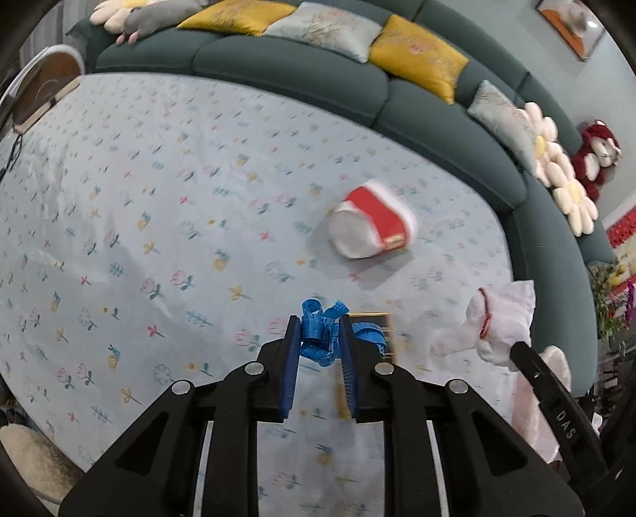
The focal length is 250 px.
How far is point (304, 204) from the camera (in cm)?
26.5
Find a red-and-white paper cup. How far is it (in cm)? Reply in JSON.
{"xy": [372, 231], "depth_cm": 22.0}
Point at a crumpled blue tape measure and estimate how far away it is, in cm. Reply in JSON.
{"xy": [320, 324], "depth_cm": 13.2}
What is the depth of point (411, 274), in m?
0.265
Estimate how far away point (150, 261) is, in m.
0.186
